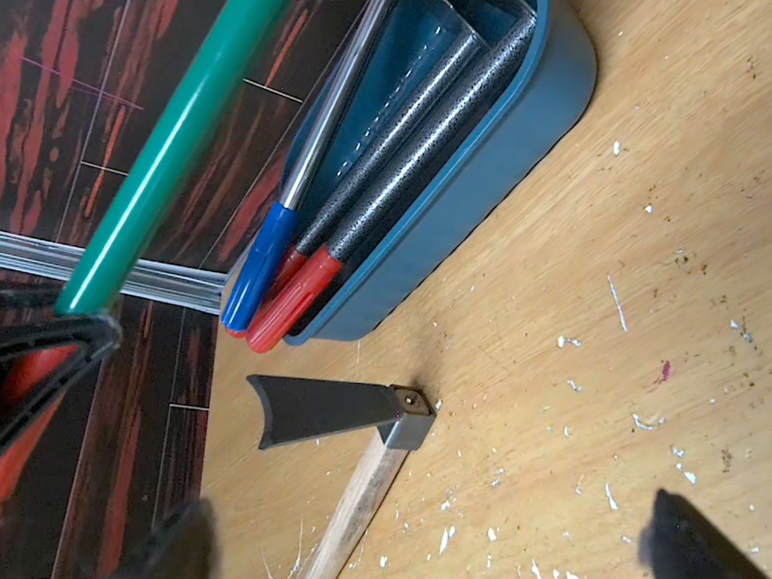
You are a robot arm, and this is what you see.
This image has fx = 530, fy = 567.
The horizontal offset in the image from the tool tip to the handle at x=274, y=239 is 12.4 centimetres left.
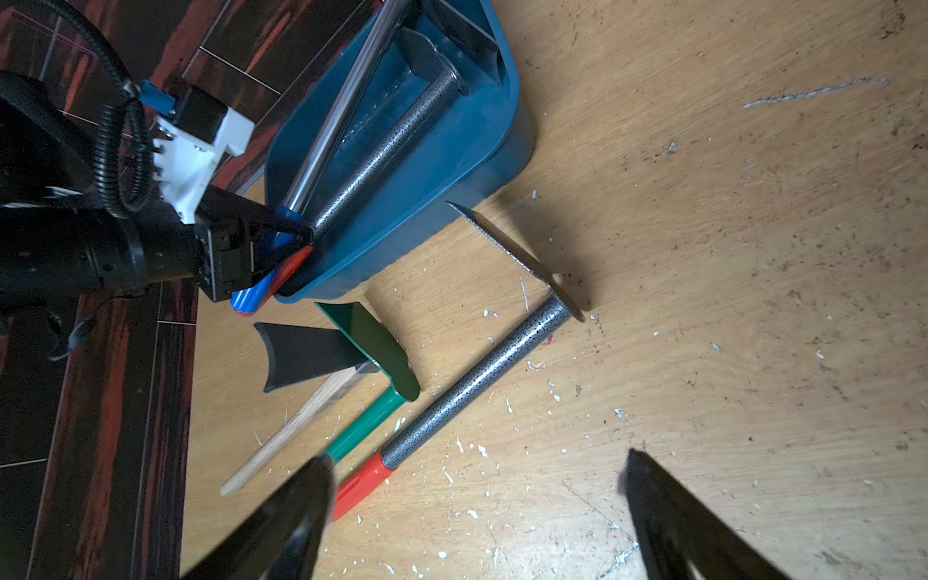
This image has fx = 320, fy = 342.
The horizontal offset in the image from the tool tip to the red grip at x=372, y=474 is 9.7 centimetres left.
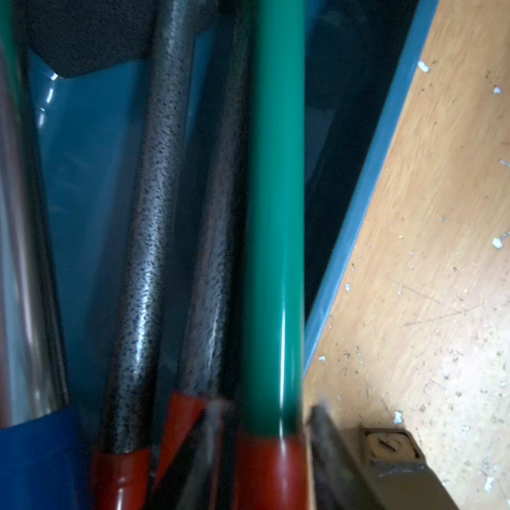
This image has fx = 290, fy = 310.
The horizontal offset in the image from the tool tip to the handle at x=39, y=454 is 7.0 centimetres left.
